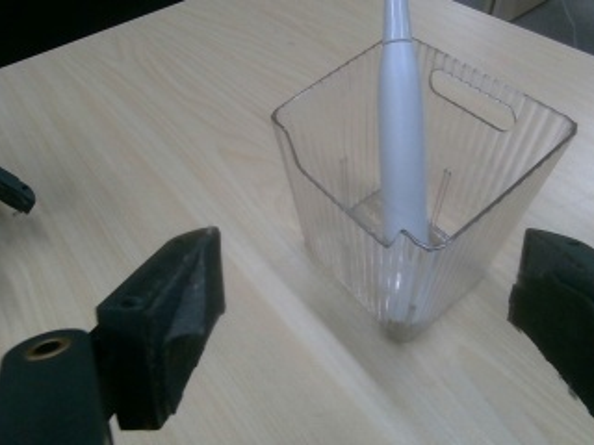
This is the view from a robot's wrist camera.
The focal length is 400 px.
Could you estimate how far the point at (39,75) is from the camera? 44.7 centimetres.
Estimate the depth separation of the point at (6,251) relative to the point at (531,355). 8.7 centimetres.
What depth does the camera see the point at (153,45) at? 46.5 centimetres.
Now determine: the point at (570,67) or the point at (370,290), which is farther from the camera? The point at (570,67).
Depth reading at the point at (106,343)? 6.8 centimetres.
